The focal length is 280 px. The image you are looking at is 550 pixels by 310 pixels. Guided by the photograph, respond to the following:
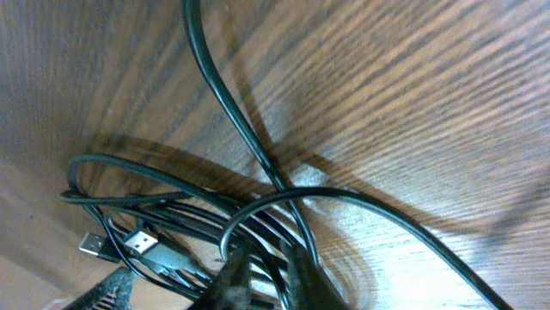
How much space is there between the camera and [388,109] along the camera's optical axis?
2.43 inches

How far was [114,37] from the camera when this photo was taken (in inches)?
3.04

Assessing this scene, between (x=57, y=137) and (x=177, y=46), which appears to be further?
(x=57, y=137)

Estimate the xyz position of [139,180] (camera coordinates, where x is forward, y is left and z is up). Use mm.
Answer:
(128, 61, -12)

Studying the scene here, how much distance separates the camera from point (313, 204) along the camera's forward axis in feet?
0.31

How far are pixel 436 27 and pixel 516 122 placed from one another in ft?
0.08

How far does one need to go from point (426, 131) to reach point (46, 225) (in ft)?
1.10

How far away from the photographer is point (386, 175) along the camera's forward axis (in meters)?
0.07

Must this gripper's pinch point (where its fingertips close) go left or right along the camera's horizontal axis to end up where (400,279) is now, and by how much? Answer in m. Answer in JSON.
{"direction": "right", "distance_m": 0.049}

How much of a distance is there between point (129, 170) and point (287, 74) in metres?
0.09

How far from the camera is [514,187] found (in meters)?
0.06

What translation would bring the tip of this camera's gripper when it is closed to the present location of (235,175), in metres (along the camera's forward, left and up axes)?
(0.005, 0.013, 0.027)

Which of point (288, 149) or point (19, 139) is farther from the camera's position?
point (19, 139)

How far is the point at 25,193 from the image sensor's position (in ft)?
0.73

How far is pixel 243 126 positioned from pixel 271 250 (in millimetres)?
63

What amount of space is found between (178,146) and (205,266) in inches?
3.98

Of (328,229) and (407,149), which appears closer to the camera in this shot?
(407,149)

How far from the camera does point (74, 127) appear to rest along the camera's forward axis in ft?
0.39

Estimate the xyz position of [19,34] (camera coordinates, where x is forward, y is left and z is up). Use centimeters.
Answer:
(9.2, 8.4, 3.9)

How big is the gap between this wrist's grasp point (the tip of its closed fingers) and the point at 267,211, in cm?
1.6

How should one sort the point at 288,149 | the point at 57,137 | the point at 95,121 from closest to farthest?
the point at 288,149
the point at 95,121
the point at 57,137

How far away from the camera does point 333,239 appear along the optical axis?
10.4cm

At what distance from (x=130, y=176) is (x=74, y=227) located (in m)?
0.16

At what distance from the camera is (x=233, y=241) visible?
0.373 ft

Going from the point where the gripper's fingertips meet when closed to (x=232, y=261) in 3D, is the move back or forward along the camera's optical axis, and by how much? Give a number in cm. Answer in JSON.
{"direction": "back", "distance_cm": 1.8}

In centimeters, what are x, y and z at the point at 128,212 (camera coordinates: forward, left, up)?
(14.4, 7.5, -3.0)

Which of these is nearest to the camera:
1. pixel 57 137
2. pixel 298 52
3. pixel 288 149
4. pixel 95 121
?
pixel 298 52
